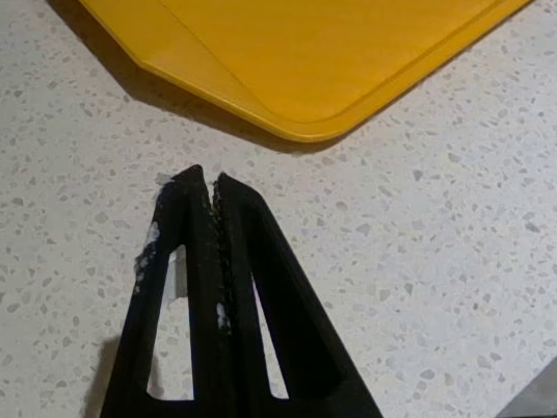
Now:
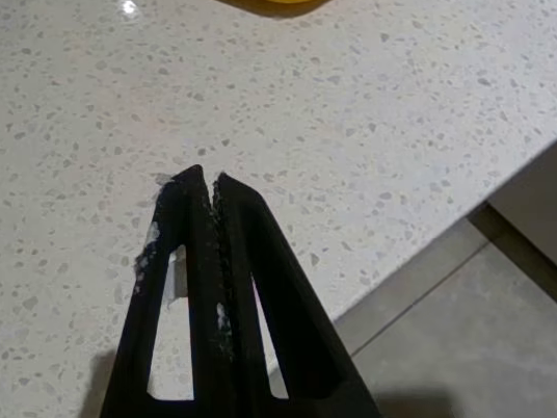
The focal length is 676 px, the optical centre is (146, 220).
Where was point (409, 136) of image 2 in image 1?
[451, 298]
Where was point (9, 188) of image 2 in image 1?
[2, 375]
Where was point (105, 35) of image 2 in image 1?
[105, 181]
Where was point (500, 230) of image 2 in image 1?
hidden
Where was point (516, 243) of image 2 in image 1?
hidden
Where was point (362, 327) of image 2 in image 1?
hidden
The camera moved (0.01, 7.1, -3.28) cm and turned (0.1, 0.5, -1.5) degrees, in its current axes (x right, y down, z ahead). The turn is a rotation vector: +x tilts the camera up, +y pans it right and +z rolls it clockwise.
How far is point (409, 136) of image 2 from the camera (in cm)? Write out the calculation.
Same point in image 1: (451, 298)
Lens distortion: small
Corrected for the turn = (451, 298) rotated by (-0.1, -0.5, 1.5) degrees = (442, 307)
Shift in y = 307 - 136 = 171 px
Pixels from centre = 307 - 220 = 87 px
Depth = (focal length * move down - pixels from centre * move ahead) / shift = (676 * 7.1 - 87 * (-3.28)) / 171 = (4799.6 - (-285.36)) / 171 = 5084.96 / 171 = 29.7 cm
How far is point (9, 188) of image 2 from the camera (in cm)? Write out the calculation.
Same point in image 1: (2, 375)
Lens distortion: small
Corrected for the turn = (2, 375) rotated by (-0.1, -0.5, 1.5) degrees = (-8, 373)
Shift in y = 373 - 188 = 185 px
Pixels from centre = 373 - 220 = 153 px
Depth = (focal length * move down - pixels from centre * move ahead) / shift = (676 * 7.1 - 153 * (-3.28)) / 185 = (4799.6 - (-501.84)) / 185 = 5301.44 / 185 = 28.7 cm
